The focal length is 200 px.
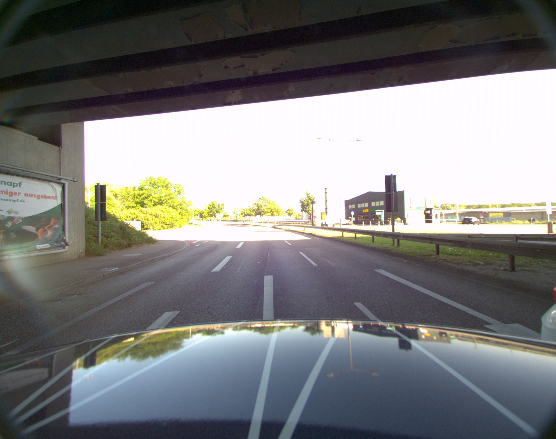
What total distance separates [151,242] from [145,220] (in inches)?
1269

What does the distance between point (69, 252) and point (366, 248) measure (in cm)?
1280

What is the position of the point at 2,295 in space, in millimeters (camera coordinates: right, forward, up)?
(-6482, 4572, -1722)

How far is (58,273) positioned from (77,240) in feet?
7.33

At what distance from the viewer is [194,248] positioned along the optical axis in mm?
13937

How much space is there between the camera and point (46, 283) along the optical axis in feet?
18.0

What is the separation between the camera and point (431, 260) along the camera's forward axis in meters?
6.51

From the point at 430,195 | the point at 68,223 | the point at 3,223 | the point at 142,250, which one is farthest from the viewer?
the point at 430,195

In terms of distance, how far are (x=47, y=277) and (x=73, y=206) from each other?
3434mm

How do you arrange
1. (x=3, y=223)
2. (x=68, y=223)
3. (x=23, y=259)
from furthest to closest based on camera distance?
(x=68, y=223), (x=23, y=259), (x=3, y=223)

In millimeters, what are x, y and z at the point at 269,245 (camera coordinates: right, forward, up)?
(-668, 13184, -1644)

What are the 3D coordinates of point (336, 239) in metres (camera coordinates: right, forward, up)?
(4.08, 13.94, -1.27)

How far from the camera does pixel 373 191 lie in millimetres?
48208

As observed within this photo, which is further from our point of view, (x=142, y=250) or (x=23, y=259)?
(x=142, y=250)

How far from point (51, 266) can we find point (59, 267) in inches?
9.0

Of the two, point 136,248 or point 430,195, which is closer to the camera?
point 136,248

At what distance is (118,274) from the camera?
651 cm

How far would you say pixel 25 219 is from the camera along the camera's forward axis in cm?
643

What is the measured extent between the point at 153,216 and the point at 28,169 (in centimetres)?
4057

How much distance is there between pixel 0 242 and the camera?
230 inches

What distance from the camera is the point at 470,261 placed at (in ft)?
19.3

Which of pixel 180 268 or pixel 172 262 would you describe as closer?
pixel 180 268

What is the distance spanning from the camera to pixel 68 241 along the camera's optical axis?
7.84 meters
